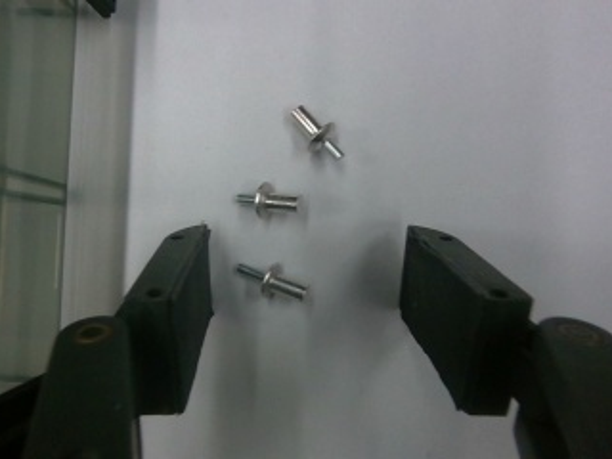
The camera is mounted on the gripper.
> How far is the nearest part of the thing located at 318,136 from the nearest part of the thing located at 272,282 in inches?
1.2 inches
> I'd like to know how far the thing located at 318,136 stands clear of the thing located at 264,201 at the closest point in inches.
0.5 inches
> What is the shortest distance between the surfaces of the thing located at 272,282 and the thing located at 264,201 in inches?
0.5 inches
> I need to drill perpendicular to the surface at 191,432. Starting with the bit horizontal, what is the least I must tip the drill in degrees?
90°
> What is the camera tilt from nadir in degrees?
5°
